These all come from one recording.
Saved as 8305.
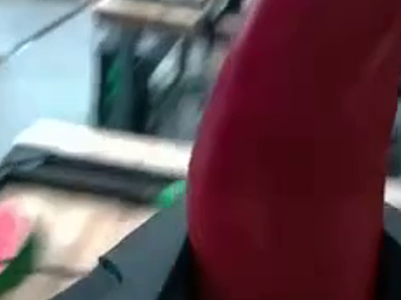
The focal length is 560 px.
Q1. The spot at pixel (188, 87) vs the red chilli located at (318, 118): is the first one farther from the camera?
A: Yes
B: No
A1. A

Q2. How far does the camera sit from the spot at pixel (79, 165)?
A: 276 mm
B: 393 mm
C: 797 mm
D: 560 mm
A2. C

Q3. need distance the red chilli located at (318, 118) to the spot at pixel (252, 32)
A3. 15 mm

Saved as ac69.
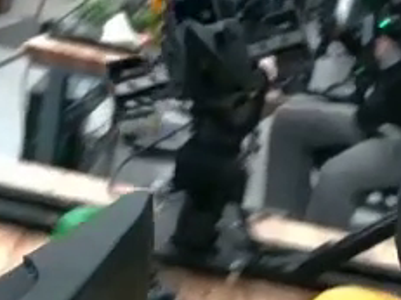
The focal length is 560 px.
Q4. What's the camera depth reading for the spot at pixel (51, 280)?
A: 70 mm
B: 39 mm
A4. A

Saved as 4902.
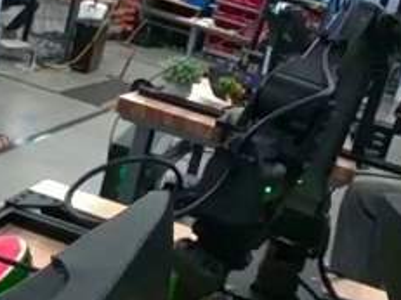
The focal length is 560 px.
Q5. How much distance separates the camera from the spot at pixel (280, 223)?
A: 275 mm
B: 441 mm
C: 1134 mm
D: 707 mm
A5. D

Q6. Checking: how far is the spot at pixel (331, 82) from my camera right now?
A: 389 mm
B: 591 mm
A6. B

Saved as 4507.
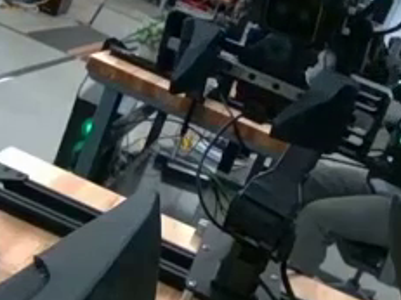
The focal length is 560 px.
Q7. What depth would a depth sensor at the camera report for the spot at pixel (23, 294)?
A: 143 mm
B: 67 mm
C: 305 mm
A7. B

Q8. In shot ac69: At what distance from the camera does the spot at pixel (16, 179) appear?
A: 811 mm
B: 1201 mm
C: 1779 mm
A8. A

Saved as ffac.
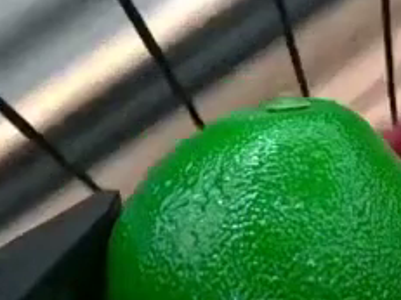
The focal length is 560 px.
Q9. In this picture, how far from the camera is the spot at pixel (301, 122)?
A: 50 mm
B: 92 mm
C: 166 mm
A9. B

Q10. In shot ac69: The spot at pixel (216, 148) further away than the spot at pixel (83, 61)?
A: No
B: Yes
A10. A

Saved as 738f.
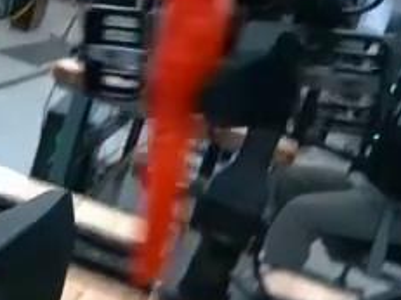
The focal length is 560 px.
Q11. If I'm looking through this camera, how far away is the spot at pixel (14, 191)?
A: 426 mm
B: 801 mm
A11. B

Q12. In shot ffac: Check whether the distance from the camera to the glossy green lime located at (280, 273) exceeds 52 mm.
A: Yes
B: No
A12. A

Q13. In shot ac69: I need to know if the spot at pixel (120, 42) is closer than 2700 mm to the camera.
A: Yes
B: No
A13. A

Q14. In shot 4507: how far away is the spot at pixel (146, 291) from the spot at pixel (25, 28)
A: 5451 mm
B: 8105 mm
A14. A

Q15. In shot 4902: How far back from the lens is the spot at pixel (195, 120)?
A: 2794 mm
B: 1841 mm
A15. B

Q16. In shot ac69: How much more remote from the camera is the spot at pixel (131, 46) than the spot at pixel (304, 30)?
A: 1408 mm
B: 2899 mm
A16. A

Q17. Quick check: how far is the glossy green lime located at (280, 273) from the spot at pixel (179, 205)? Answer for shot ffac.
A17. 19 mm

